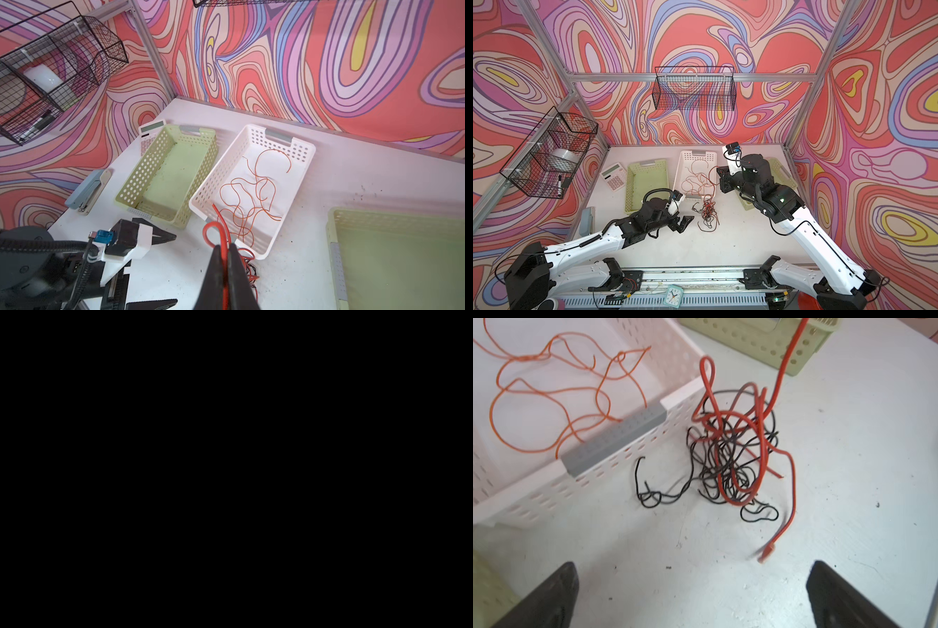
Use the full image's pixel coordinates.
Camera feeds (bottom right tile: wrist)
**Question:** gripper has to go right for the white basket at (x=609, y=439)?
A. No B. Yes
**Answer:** A

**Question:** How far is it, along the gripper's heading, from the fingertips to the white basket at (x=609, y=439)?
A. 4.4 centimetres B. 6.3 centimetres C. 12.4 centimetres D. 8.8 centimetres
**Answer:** D

